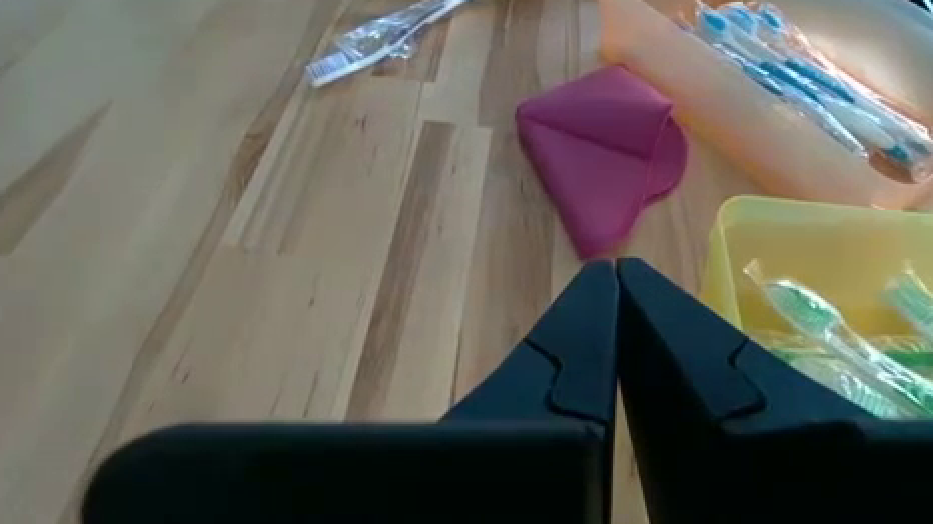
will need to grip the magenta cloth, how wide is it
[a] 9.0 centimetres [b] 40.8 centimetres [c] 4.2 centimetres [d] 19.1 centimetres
a
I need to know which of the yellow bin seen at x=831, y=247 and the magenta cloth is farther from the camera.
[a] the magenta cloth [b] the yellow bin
a
